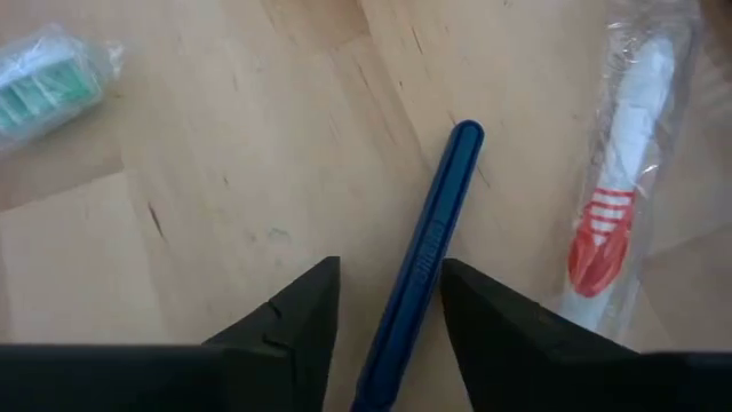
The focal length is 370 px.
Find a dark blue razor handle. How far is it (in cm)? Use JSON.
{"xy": [429, 239], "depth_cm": 10.7}
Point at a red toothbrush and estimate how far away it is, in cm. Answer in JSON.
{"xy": [618, 196], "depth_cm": 11.2}
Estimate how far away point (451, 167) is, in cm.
11.2
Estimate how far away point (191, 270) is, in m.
0.110
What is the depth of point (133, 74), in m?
0.123
